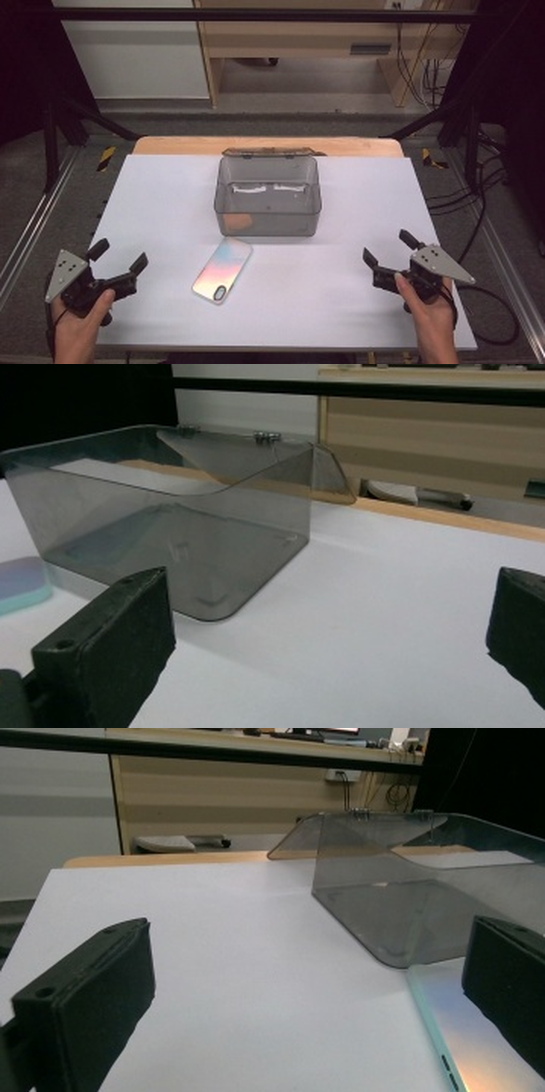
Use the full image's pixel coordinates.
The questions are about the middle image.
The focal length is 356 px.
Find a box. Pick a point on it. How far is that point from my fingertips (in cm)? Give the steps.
Where the fingertips would meet: pixel (326, 580), depth ≈ 11.2 cm
Box: pixel (165, 520), depth ≈ 22.5 cm
Ahead = object depth − fingertip depth = 22.5 − 11.2 = 11.3 cm
Right of the fingertips ≈ -9.3 cm
Down from the fingertips ≈ -3.2 cm
Distance = √(ahead² + right² + down²) = √(11.3² + (-9.3)² + (-3.2)²) = 15.0 cm
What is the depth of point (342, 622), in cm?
25.8
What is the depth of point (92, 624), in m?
0.065
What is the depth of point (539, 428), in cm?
111.0
